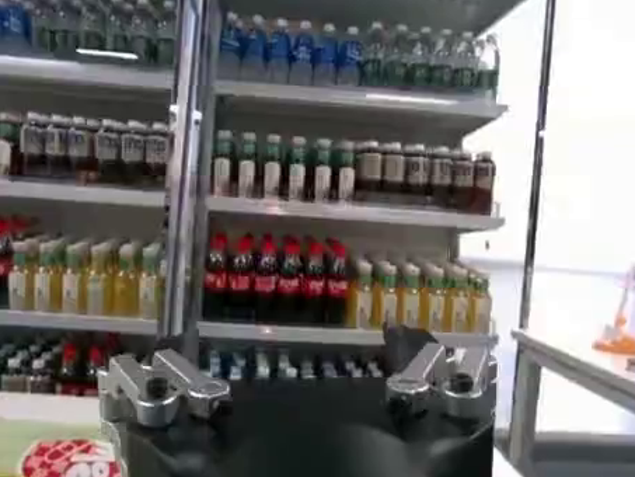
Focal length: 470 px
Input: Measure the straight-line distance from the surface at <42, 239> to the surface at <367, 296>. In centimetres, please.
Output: Just about 100.0 centimetres.
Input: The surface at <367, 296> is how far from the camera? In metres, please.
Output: Roughly 1.380 metres.
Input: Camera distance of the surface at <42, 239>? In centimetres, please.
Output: About 135.4 centimetres from the camera.
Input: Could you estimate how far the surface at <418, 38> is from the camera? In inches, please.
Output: The depth is 57.8 inches.
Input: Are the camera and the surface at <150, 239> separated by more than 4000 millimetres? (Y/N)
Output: N.
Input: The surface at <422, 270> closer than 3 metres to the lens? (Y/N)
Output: Y.
